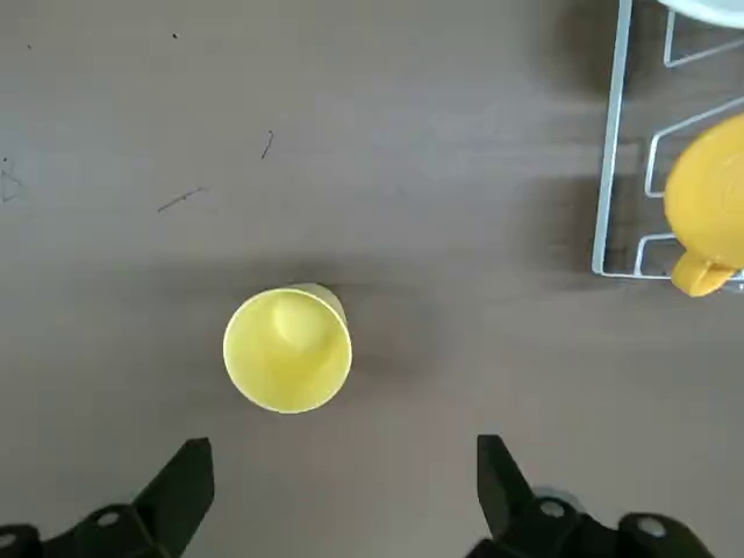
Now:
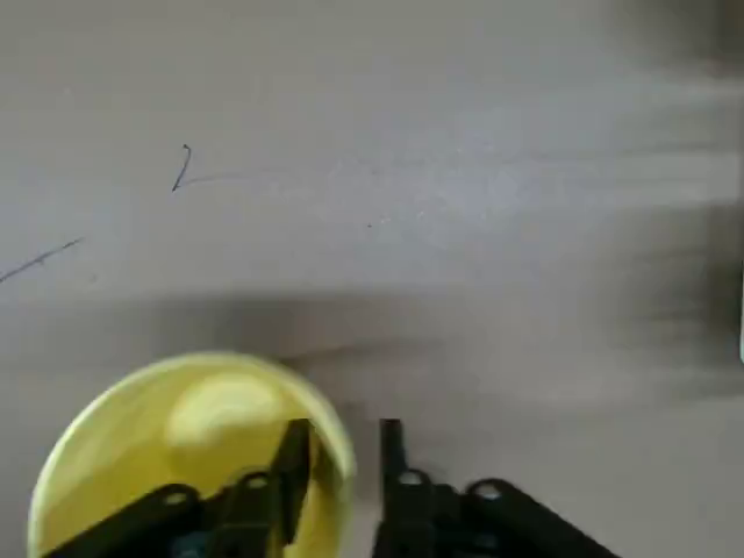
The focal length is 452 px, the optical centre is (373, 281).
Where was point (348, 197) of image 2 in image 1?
[365, 165]
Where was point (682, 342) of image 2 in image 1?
[558, 257]
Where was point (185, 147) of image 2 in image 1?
[270, 132]
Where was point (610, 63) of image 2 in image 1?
[525, 88]
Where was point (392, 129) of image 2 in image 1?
[392, 125]
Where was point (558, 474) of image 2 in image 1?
[481, 332]
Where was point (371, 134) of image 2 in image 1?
[380, 127]
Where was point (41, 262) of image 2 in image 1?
[183, 199]
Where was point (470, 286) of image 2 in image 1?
[435, 220]
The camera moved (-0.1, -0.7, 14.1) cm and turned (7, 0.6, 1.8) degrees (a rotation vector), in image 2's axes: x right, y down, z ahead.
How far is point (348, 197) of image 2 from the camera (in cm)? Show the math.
Same point in image 1: (365, 165)
Lens distortion: small
Corrected for the turn = (365, 165) rotated by (-7, -0.6, -1.8) degrees = (358, 223)
Parallax in y = 223 − 197 = 26 px
Pixels from centre = 223 − 281 = -58 px
Depth = (focal length × move down − pixels from centre × move ahead) ÷ parallax = (452 × (-0.7) − (-58) × 14.1) ÷ 26 = (-316.4 − (-817.8)) ÷ 26 = 501.4 ÷ 26 = 19.3 cm
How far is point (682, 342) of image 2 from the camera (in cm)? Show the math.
Same point in image 1: (558, 257)
Lens distortion: small
Corrected for the turn = (558, 257) rotated by (-7, -0.6, -1.8) degrees = (553, 307)
Parallax in x = 553 − 682 = -129 px
Pixels from centre = 553 − 373 = 180 px
Depth = (focal length × move right − pixels from centre × move ahead) ÷ parallax = (452 × (-0.1) − 180 × 14.1) ÷ (-129) = (-45.2 − 2538) ÷ (-129) = -2583.2 ÷ (-129) = 20.0 cm
